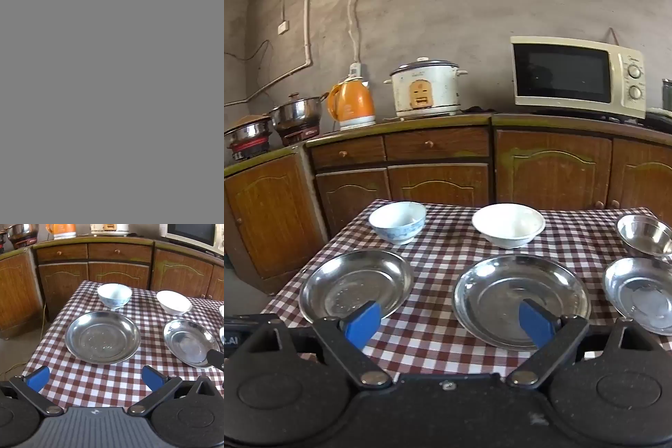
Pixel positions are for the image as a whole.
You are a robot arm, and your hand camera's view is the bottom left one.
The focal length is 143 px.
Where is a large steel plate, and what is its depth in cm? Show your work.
Location: (102, 337)
Edges: (64, 337), (140, 337)
Size in pixels = 140 - 64 = 76 px
True size ≈ 21.1 cm
Depth = focal length × true size / size in pixels = 143 × 21.1 / 76 = 39.7 cm
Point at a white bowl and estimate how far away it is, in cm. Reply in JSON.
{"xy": [174, 302], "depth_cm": 53.4}
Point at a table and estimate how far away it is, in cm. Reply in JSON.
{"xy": [89, 387], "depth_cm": 30.9}
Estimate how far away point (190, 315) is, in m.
0.503
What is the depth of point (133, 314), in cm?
51.0
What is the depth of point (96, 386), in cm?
31.2
